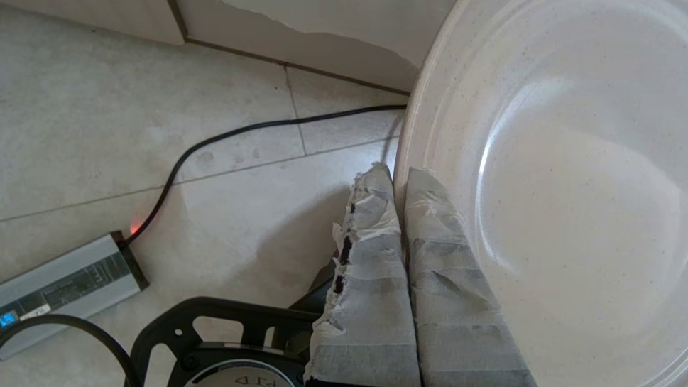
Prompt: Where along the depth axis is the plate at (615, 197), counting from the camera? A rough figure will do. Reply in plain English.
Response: The range from the camera to the plate at (615, 197) is 17 centimeters.

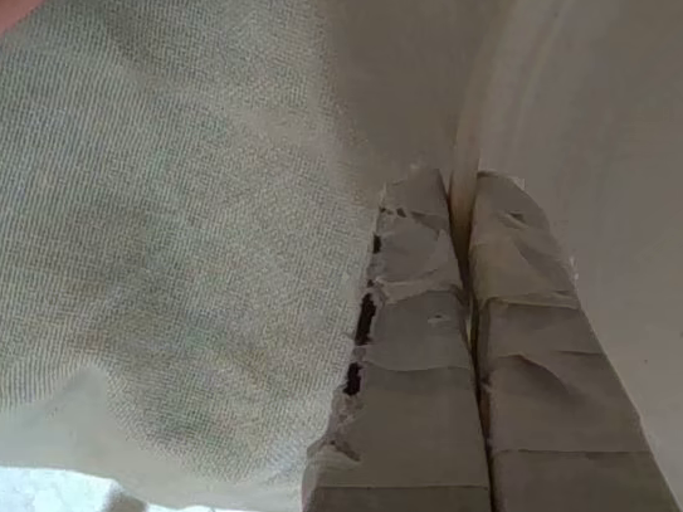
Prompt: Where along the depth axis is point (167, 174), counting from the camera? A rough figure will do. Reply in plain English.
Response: The range from the camera to point (167, 174) is 15 centimeters.

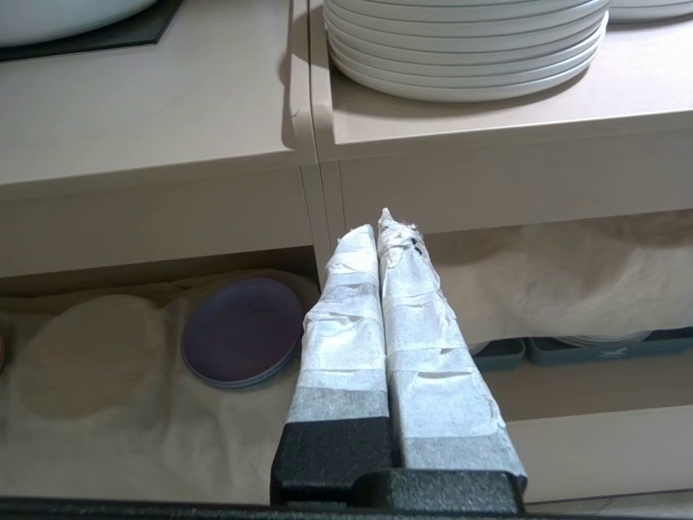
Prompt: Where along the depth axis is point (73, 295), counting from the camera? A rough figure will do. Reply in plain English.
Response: The range from the camera to point (73, 295) is 86 centimeters.

